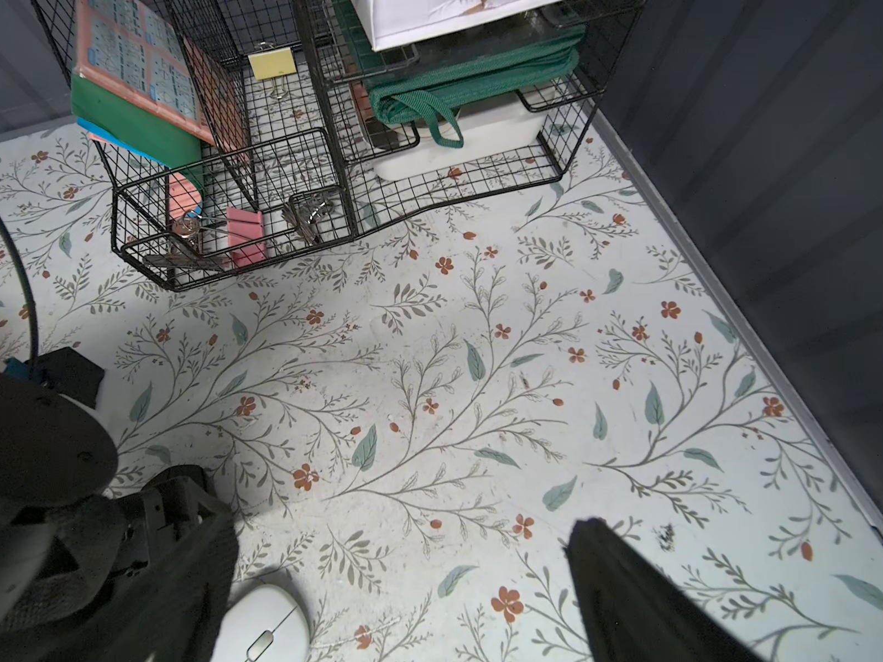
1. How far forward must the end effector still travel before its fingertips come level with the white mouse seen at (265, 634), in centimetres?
Approximately 7 centimetres.
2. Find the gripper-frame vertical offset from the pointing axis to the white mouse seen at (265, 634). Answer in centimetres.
Down: 18 centimetres.
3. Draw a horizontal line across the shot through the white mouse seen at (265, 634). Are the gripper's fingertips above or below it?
Above.
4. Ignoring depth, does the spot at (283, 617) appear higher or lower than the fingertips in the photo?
Lower.
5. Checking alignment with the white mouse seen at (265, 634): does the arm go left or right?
Left.
